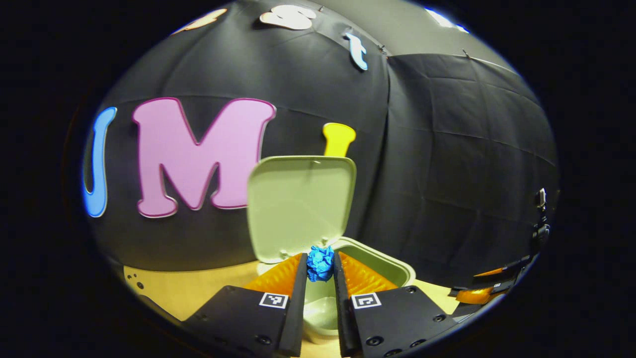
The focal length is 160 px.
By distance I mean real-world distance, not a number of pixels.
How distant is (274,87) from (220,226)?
1.451 ft

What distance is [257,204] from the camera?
19.4cm

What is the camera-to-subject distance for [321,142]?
0.46m

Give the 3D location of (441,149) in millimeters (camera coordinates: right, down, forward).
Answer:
(632, -204, 615)

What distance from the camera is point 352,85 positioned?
1.536 feet

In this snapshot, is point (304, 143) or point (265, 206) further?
point (304, 143)

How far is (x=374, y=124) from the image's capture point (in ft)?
1.91

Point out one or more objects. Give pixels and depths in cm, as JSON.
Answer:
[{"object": "pale green bin", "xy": [390, 264], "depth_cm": 23.4}, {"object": "blue crumpled paper ball", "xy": [321, 266], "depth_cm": 11.6}]

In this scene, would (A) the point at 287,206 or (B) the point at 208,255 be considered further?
(B) the point at 208,255

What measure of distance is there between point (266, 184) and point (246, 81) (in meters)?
0.31

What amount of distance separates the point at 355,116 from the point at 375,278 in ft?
1.82

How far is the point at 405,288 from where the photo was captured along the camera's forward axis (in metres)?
0.06

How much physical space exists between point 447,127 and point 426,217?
551mm

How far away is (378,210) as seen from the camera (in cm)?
65.9

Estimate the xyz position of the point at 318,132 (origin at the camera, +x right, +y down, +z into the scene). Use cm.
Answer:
(0.2, -17.4, 44.2)

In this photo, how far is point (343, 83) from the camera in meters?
0.45

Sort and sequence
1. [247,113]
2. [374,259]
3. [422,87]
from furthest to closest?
[422,87]
[247,113]
[374,259]

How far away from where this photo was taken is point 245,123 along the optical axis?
321mm
